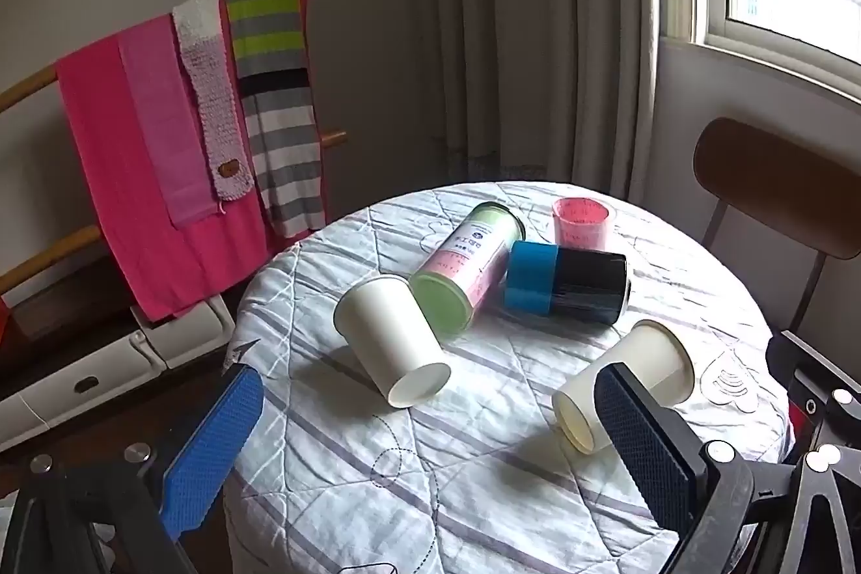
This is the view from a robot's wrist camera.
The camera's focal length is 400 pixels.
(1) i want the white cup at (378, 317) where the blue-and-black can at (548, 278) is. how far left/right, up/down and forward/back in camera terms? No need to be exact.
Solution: 143 mm to the right / 26 mm up / 39 mm forward.
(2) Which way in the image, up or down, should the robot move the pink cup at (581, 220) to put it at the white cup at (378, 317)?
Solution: Down.
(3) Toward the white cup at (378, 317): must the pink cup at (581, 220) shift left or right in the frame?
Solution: Left.
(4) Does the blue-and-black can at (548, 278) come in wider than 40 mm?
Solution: Yes.
